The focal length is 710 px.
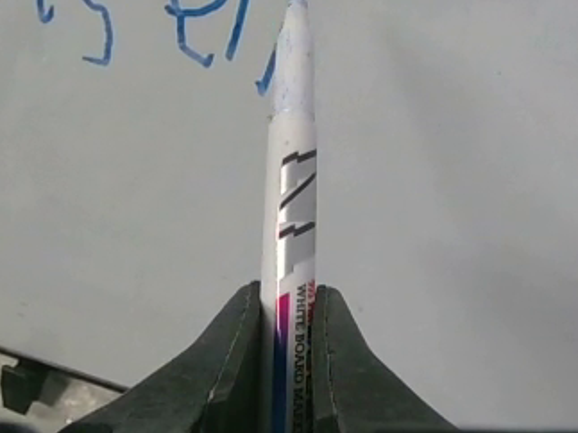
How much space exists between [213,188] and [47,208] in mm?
78

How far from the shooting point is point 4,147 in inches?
10.66

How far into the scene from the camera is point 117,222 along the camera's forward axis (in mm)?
280

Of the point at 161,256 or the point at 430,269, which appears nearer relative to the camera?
the point at 430,269

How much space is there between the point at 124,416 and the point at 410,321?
0.650 ft

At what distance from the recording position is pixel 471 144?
8.43 inches

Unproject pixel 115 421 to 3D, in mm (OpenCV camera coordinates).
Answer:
(-20, 24, 82)

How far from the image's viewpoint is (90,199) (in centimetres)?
27.6

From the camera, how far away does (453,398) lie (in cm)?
28.9

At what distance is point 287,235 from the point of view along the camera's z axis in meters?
0.127

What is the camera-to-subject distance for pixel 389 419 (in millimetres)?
82

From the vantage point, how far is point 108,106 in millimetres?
245

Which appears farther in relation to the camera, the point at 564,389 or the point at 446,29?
the point at 564,389

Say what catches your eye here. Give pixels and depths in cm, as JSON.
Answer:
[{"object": "white whiteboard marker", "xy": [292, 169], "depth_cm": 13.2}]

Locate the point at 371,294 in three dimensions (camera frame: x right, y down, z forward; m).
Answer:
(0.032, 0.030, 0.266)

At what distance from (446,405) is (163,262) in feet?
0.438

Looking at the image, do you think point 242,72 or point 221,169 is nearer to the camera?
point 242,72

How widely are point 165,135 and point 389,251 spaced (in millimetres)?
89
